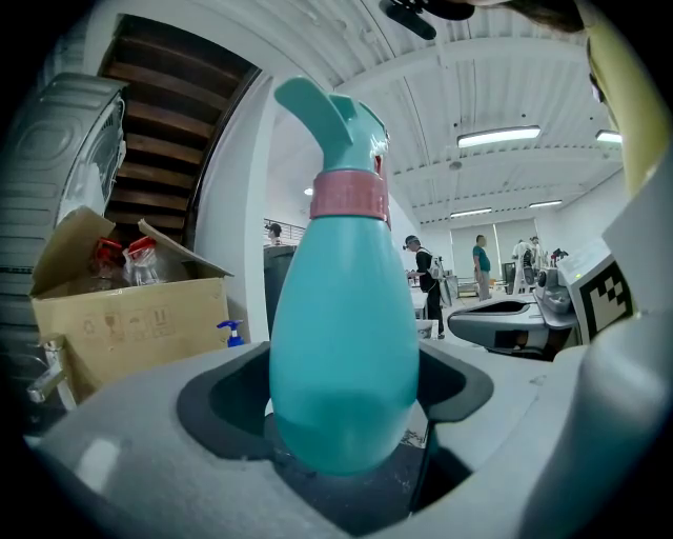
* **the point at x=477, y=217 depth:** 4236 mm
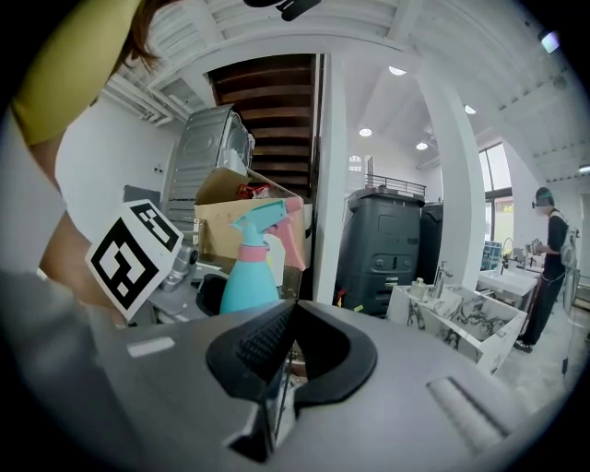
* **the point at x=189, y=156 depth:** 868 mm
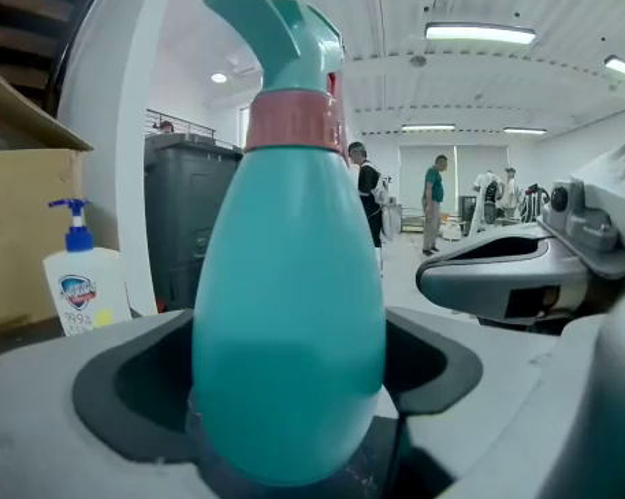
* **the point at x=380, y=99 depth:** 3220 mm
